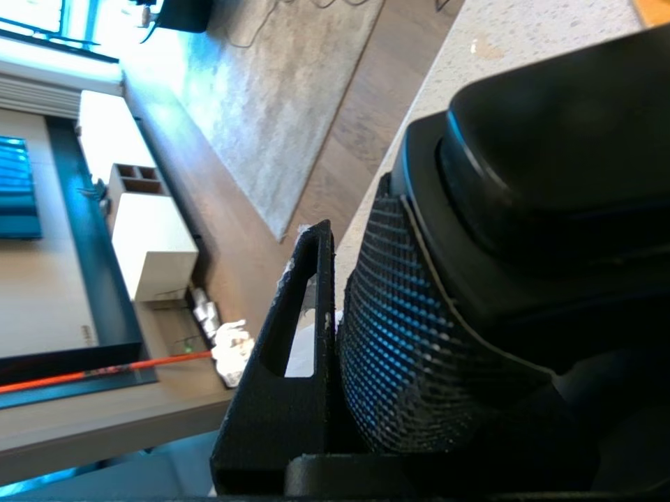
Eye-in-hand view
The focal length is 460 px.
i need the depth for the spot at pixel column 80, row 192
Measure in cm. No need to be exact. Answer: Around 332 centimetres.
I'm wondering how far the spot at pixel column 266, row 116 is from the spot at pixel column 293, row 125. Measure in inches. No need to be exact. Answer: roughly 10 inches
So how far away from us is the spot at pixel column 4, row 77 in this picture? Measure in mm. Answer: Depth: 3555 millimetres.
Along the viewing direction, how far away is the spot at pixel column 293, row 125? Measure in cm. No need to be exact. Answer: I'd estimate 210 centimetres.
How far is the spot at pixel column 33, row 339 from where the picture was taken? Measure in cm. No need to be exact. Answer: Somewhere near 227 centimetres.
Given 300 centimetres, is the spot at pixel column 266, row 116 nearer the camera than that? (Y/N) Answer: Y
